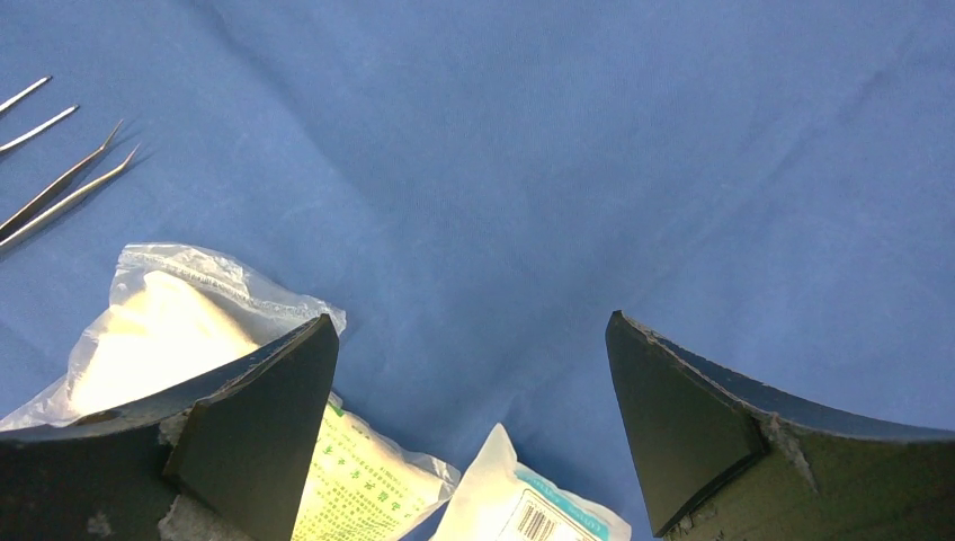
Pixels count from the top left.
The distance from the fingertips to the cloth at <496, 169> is 120 mm.
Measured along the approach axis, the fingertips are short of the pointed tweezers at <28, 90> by 109 mm.
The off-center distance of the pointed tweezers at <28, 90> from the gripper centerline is 190 mm to the left.
